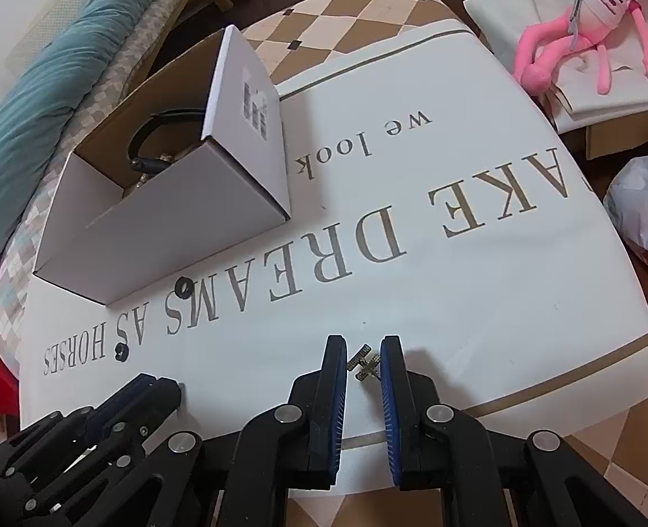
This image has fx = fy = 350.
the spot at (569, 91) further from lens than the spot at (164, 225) yes
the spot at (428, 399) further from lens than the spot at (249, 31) no
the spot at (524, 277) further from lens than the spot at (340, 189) no
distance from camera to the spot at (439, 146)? about 16.4 cm
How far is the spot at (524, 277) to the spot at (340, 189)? about 10.2 cm
